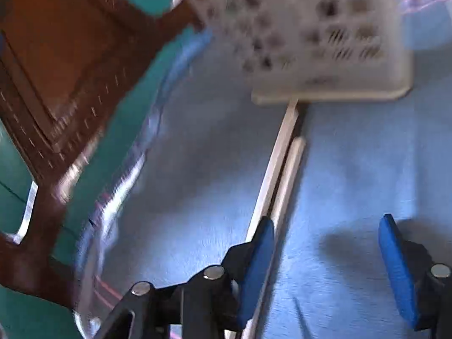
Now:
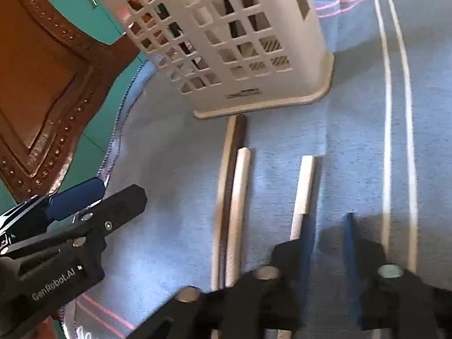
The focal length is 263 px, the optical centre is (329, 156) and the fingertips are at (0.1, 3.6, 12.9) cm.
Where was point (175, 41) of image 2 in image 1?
[250, 14]
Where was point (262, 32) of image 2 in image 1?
[362, 15]
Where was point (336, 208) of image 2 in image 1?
[423, 213]
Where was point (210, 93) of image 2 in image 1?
[277, 77]
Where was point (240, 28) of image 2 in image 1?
[333, 8]
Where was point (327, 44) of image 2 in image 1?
[406, 41]
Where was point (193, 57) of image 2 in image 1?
[266, 34]
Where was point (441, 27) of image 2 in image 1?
out of view
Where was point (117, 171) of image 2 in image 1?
[155, 151]
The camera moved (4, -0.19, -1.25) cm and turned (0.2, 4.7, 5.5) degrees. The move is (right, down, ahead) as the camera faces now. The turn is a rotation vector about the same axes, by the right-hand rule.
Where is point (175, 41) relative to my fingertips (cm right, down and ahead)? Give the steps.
In image 1: (250, 14)
Lens distortion: too large to triangulate
Depth ≈ 15.3 cm
Right of the camera ≈ -11.2 cm
Down from the camera ≈ -8.4 cm
From the fingertips = (right, down, depth) - fingertips = (-11.2, -8.4, 15.3) - (0.1, 3.6, 12.9) = (-11.3, -12.0, 2.4) cm
Would the fingertips close on that exact spot? no
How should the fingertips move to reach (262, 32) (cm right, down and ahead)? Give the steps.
In image 1: (362, 15)
Lens distortion: too large to triangulate
Depth ≈ 14.7 cm
Right of the camera ≈ -4.2 cm
Down from the camera ≈ -7.7 cm
From the fingertips = (right, down, depth) - fingertips = (-4.2, -7.7, 14.7) - (0.1, 3.6, 12.9) = (-4.3, -11.3, 1.8) cm
Would the fingertips close on that exact spot? no
